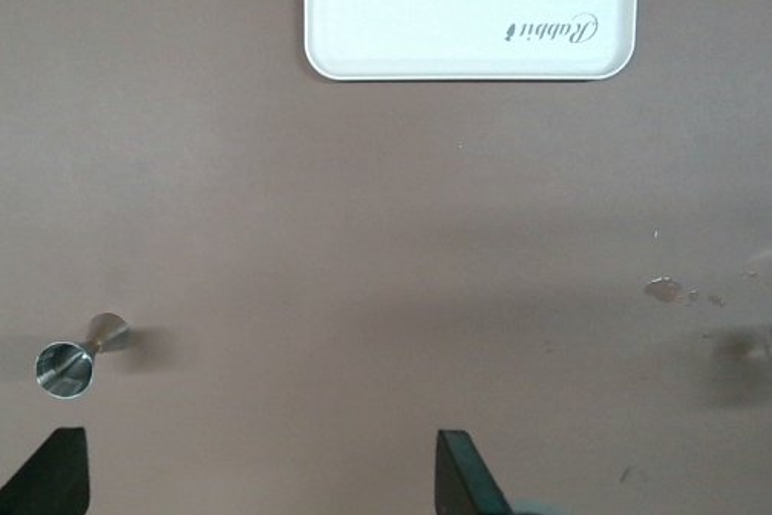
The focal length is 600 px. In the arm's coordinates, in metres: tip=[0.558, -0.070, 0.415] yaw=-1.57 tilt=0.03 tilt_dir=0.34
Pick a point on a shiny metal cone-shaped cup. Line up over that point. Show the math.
Shiny metal cone-shaped cup: pixel (65, 365)
Spot straight below the gripper: (292, 277)
Gap right in the picture ≈ -0.191 m
Gap up in the picture ≈ -0.059 m
Picture right, in the arm's axes = (cos(yaw), sin(yaw)) = (cos(-1.57), sin(-1.57)) = (0.001, -1.000)
Picture up, in the arm's axes = (-sin(yaw), cos(yaw)) = (1.000, 0.001)
Move = gap right × picture right + gap up × picture up = -0.191 × (0.001, -1.000) + (-0.059) × (1.000, 0.001) = (-0.059, 0.191) m
New position = tip + move = (0.558, -0.070) + (-0.059, 0.191) = (0.499, 0.121) m
Distance to move = √((-0.059)² + 0.191²) = 0.200 m
Already lined up (within 0.02 m)? 0.200 ≥ 0.02, so no
